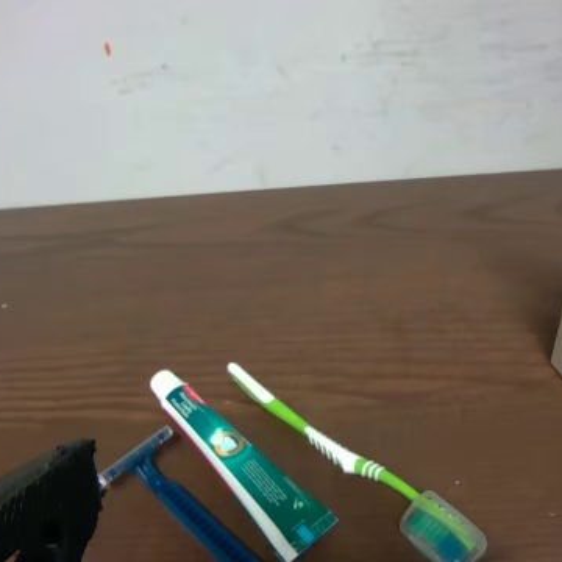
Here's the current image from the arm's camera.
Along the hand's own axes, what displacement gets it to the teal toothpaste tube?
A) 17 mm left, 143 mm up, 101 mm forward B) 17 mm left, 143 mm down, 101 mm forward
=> B)
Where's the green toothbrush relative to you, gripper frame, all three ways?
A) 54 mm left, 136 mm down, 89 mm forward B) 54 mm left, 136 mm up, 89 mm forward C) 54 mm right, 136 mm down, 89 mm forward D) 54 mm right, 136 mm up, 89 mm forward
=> C)
